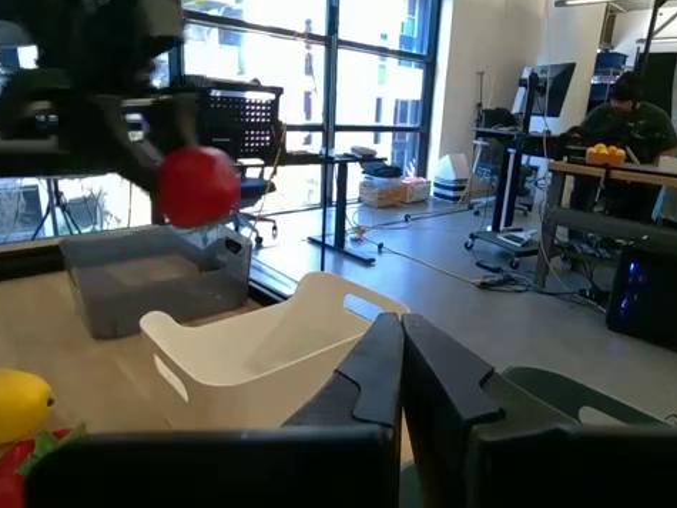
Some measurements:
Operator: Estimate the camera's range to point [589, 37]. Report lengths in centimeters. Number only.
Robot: 417.4
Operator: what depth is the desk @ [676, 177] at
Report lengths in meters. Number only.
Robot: 2.121
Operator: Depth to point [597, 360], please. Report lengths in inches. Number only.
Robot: 87.8
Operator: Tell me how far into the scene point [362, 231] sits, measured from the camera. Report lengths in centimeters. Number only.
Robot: 405.8
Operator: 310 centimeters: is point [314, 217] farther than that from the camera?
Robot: Yes.
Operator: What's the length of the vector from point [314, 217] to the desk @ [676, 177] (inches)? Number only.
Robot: 113.1
